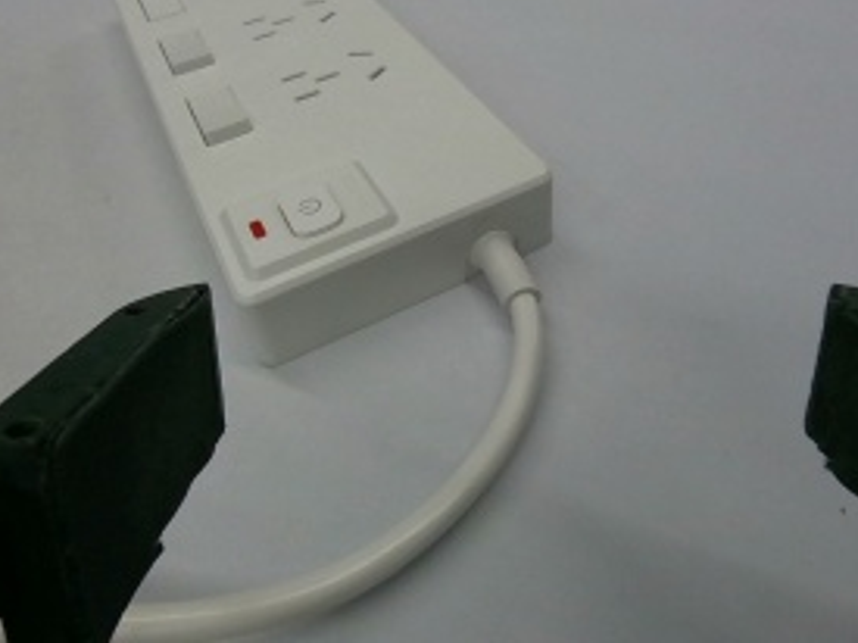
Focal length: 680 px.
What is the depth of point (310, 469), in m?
0.15
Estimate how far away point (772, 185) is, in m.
0.20
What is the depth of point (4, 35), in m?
0.30
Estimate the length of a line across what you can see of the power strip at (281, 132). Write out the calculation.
True size ≈ 8.3 cm
Edges: (182, 170), (445, 72)
Size in the image = sqrt((445 - 182)^2 + (170 - 72)^2) = 281 px
